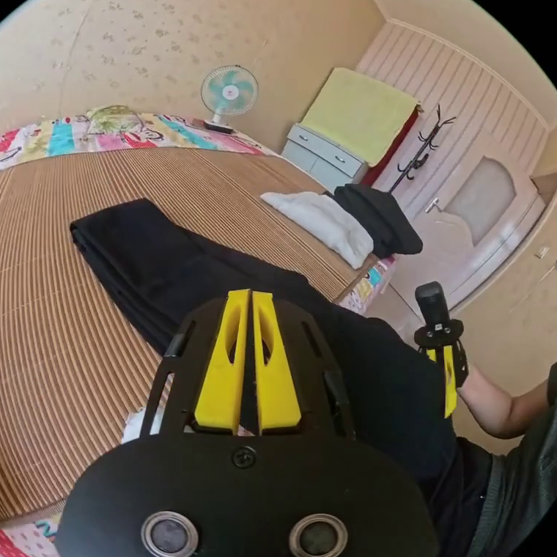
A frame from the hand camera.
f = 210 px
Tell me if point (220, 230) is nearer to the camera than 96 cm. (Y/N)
Y
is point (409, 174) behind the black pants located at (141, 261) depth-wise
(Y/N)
Y
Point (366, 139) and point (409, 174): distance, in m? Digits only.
0.549
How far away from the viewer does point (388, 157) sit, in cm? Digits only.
176.3
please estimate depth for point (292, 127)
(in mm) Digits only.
1884
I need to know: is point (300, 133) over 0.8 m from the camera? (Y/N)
Y
